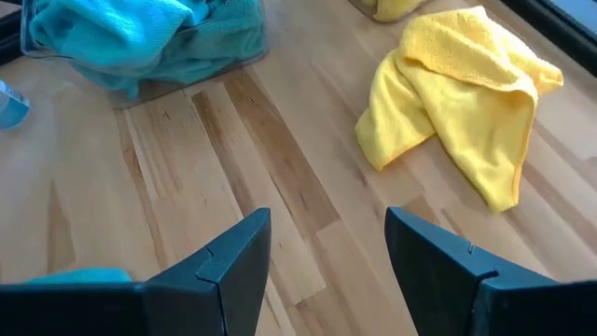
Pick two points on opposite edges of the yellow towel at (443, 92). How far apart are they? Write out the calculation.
Actual size ≈ 16.0 cm
Edge pixels: (378, 68), (531, 126)
Size in pixels = √((531 - 378)² + (126 - 68)²) = 164 px
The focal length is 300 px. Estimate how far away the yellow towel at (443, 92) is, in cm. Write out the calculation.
Depth = focal length × actual size / size in pixels = 300 × 16.0 / 164 = 29.3 cm
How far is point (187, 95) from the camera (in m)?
0.389
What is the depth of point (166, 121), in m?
0.376
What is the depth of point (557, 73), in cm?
30.6
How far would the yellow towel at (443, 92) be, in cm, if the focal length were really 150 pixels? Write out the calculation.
Depth = focal length × actual size / size in pixels = 150 × 16.0 / 164 = 14.6 cm
